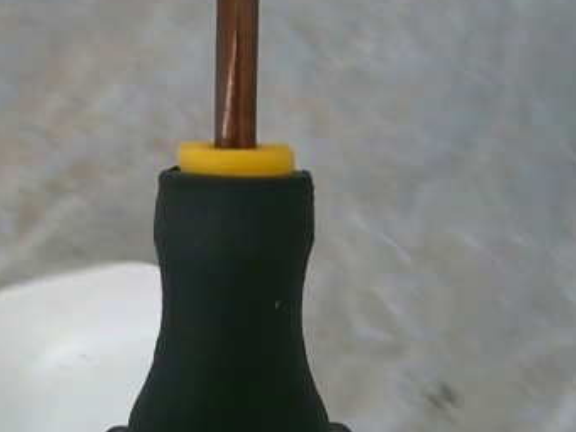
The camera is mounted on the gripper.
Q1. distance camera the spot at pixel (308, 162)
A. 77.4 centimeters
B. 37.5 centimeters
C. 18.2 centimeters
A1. B

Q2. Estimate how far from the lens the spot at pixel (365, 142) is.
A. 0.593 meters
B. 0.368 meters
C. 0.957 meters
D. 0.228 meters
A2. B

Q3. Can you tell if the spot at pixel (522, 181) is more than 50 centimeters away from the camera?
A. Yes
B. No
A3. B

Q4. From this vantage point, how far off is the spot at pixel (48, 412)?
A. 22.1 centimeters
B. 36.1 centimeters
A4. B

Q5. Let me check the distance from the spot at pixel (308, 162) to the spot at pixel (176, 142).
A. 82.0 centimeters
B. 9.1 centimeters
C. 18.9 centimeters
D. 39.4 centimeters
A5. B

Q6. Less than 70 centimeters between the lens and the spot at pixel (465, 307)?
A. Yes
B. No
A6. A

